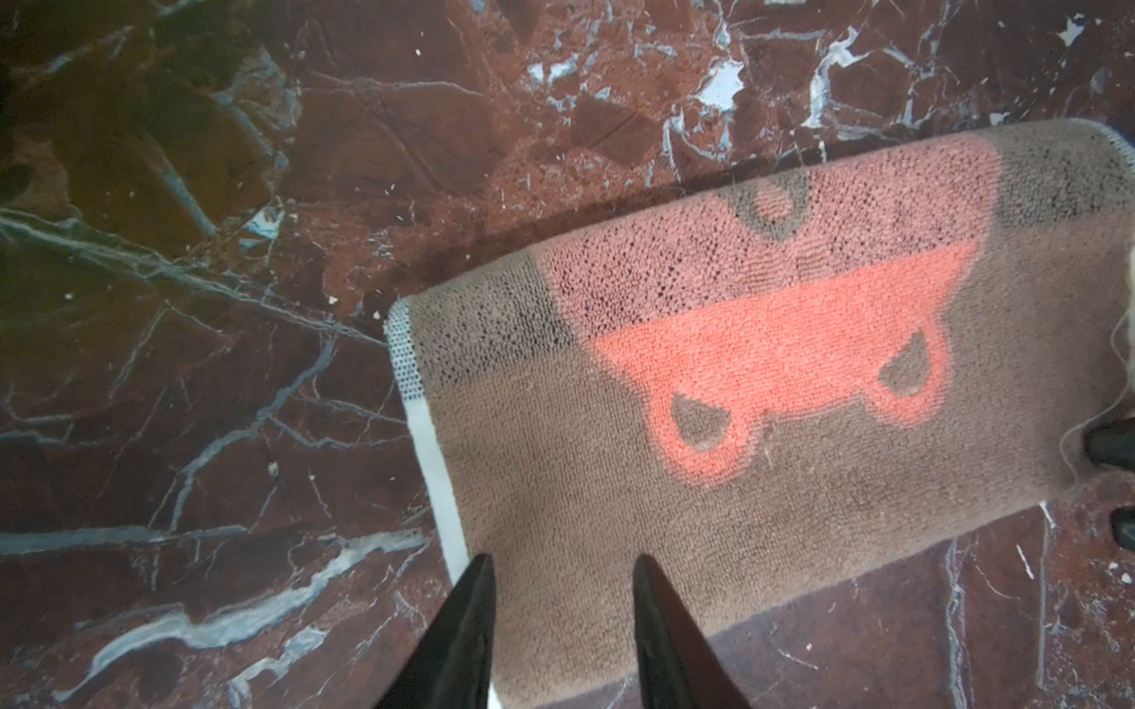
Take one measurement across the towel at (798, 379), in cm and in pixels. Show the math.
Physical span ≈ 13.3 cm
Endpoints: (721, 189), (874, 567)
Span in pixels = √((874 - 721)² + (567 - 189)²) = 408 px
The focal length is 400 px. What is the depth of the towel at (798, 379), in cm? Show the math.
Depth = focal length · physical span / span in pixels = 400 · 13.3 / 408 = 13.0 cm
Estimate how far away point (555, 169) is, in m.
0.147
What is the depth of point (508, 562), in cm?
12.5
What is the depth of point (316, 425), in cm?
14.0
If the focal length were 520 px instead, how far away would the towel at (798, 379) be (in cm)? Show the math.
Depth = focal length · physical span / span in pixels = 520 · 13.3 / 408 = 17.0 cm
